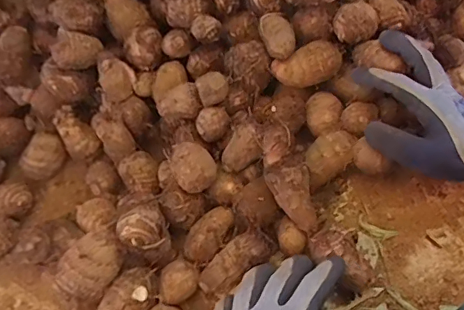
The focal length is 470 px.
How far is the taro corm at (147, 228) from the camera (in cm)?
40.9
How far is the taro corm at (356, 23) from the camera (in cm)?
48.3
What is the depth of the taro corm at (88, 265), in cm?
39.9
